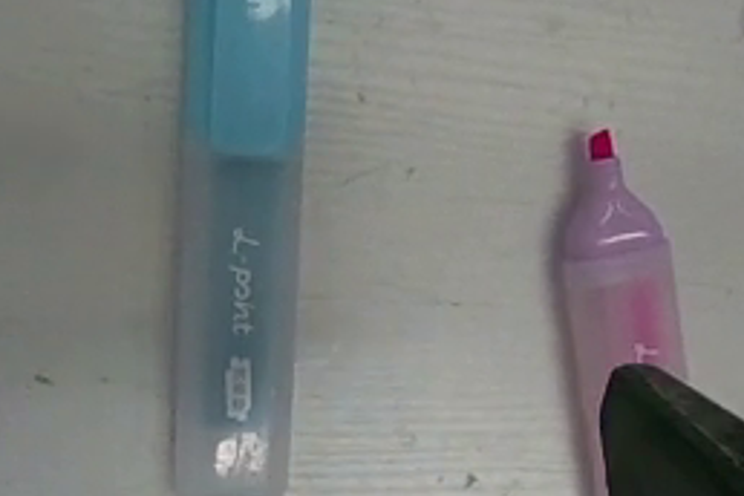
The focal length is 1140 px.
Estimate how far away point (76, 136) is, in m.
0.227
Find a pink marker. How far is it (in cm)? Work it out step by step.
Pixel: (618, 255)
Edge pixels: (574, 358), (680, 345)
Apparent span = √((680 − 574)² + (358 − 345)²) = 107 px
True span ≈ 2.3 cm
Distance from the camera = focal length × true span ÷ apparent span = 1140 × 2.3 ÷ 107 = 24.5 cm
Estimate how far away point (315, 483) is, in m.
0.244
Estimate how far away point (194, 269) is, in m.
0.229
